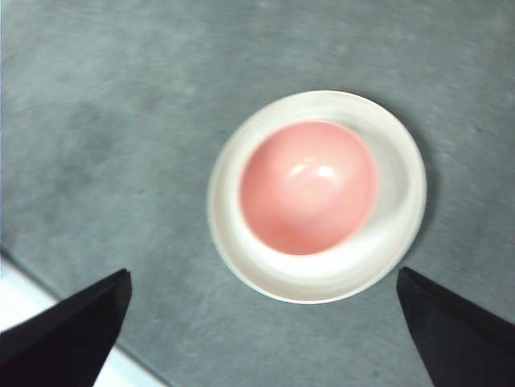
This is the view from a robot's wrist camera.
Does the plate located at x=229, y=222 lie on the left-hand or right-hand side of the gripper?
(1) left (2) right
Answer: 1
How much approach distance remains between the fingertips and the plate located at x=229, y=222?
(1) 229 mm (2) 64 mm (3) 34 mm (4) 121 mm
Answer: 1
